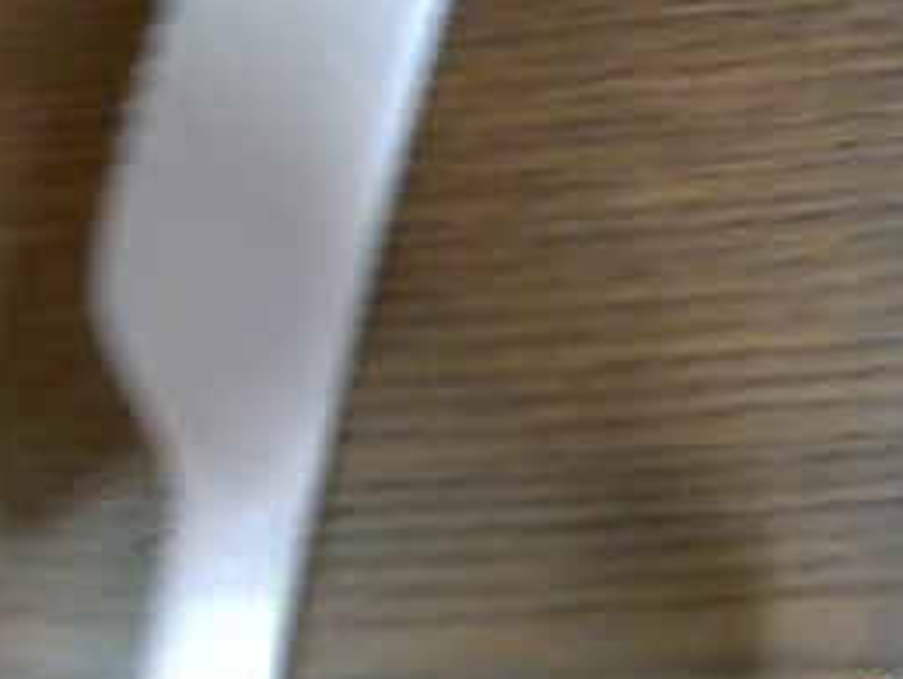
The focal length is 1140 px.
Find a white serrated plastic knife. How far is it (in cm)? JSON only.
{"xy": [302, 12], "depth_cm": 9.4}
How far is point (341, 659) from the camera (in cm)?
11.2
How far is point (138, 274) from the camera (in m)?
0.103
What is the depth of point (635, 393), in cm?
10.0
